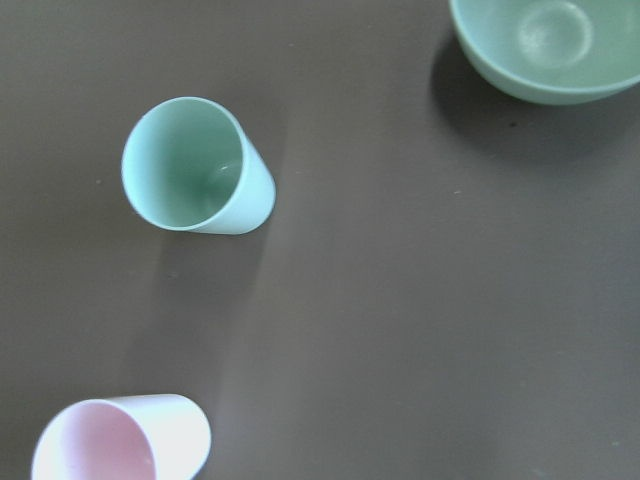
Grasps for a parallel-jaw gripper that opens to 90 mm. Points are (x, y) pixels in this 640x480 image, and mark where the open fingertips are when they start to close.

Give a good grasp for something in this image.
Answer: [[166, 237], [245, 115]]

